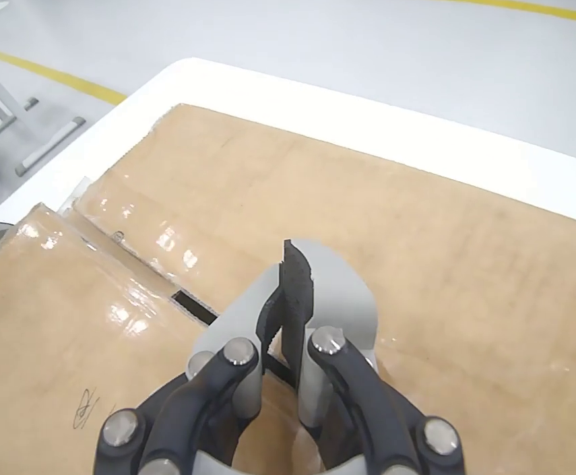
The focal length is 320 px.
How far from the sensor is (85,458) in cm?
12.4

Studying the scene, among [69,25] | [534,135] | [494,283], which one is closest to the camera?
[494,283]

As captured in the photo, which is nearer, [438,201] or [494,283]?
[494,283]

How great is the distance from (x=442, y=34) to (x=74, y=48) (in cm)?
267.6

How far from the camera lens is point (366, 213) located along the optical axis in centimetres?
16.3

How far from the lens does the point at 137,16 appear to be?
2.658 metres

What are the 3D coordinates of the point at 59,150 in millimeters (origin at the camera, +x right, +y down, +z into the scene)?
(-1262, -475, 1781)

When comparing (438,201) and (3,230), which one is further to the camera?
(3,230)

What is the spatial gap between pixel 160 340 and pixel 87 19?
382.7 cm

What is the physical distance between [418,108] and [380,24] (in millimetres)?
746

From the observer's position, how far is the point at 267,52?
1.885 m

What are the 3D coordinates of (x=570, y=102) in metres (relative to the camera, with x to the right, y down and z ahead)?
(1.068, -0.514, 1.200)

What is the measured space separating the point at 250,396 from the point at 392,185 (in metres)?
0.127

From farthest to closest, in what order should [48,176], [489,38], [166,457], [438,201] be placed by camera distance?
[489,38] → [48,176] → [438,201] → [166,457]

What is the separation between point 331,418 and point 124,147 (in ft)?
1.931

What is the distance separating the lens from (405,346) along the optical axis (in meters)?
0.121

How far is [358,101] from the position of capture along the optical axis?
476 mm

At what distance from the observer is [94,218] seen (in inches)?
8.08

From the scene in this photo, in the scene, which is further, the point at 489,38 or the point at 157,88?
the point at 489,38

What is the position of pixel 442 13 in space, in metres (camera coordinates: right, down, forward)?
(0.804, -1.173, 1.727)

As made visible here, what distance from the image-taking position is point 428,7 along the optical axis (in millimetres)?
1781

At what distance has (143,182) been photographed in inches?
8.52

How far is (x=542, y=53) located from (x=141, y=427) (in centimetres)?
193.0
